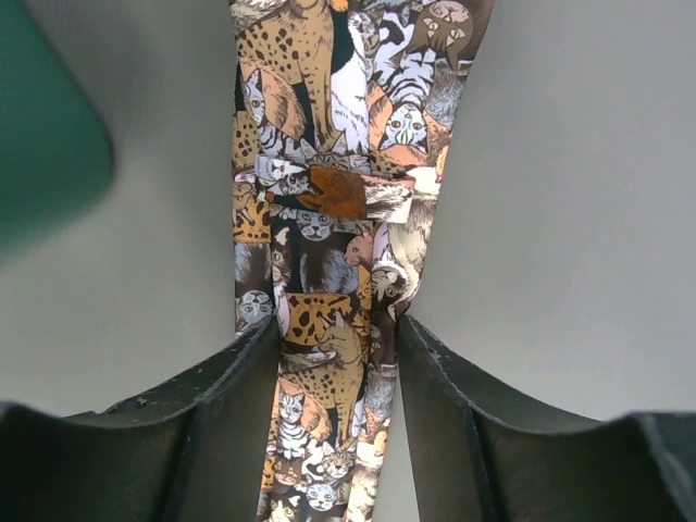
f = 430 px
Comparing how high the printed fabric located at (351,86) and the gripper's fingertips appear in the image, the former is higher.
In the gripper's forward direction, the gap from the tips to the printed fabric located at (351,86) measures 23 millimeters.
